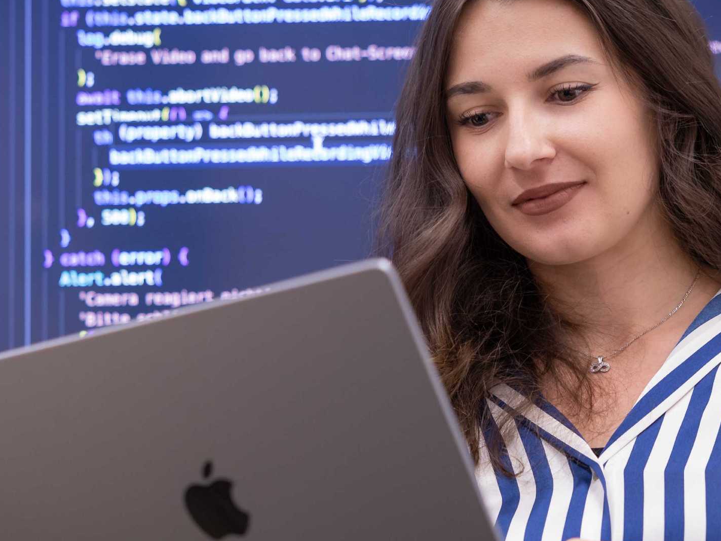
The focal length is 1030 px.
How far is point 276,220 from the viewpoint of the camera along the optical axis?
1786 mm

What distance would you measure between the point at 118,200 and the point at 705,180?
98cm

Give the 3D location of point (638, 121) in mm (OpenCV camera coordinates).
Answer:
(317, -170, 1200)

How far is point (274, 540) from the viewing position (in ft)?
2.32

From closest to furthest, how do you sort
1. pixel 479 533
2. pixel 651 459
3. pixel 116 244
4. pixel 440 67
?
pixel 479 533
pixel 651 459
pixel 440 67
pixel 116 244

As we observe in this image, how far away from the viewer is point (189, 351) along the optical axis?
0.70 meters

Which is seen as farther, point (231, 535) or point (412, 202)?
point (412, 202)

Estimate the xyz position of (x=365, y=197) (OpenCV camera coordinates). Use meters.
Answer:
(0.01, -0.13, 1.80)

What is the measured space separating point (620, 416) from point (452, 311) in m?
0.27

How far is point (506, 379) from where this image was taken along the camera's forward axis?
1220 millimetres

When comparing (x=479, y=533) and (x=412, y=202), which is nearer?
(x=479, y=533)

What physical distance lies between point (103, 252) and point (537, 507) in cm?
97

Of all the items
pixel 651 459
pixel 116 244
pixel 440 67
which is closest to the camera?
pixel 651 459

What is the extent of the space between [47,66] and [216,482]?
1.27 m

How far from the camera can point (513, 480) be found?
111 centimetres

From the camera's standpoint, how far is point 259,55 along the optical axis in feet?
5.95

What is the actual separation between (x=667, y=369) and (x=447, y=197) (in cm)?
36

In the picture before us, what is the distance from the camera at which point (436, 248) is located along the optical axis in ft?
4.28

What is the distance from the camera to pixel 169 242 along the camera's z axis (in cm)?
177

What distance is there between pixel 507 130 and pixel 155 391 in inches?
23.3

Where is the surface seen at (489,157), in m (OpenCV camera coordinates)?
(0.14, -0.13, 1.17)

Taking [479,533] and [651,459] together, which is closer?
[479,533]

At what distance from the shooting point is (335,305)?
2.14ft
